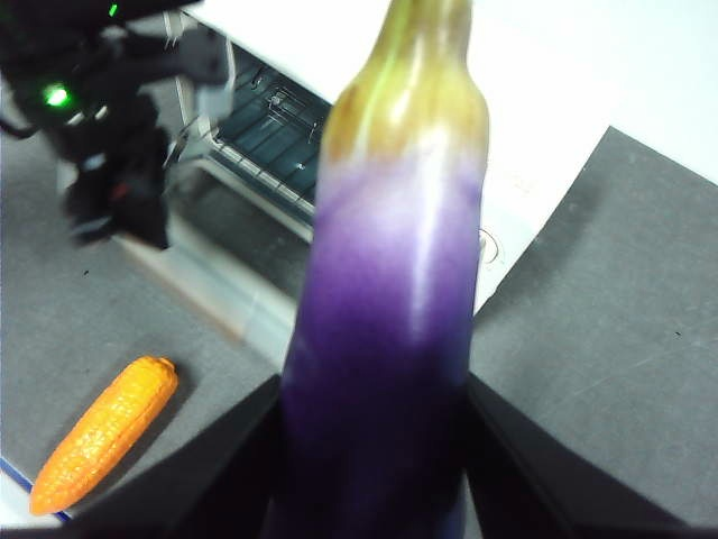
checking depth order, the glossy purple eggplant @ (394,326) or the open oven @ (268,128) nearer the camera? Reply in plain English. Answer: The glossy purple eggplant, it seems.
checking depth order, the surface at (458,136) or the surface at (72,66) nearer the camera? Reply in plain English. Answer: The surface at (458,136), it seems.
checking depth order, the surface at (296,300) or the surface at (498,228) nearer the camera? Reply in plain English. Answer: The surface at (498,228), it seems.
Camera distance of the surface at (430,518)? Reply in plain English. Answer: The camera is 9.1 centimeters from the surface at (430,518).
Is the gap between the camera and the surface at (396,61) smaller than 20 centimeters? Answer: Yep.
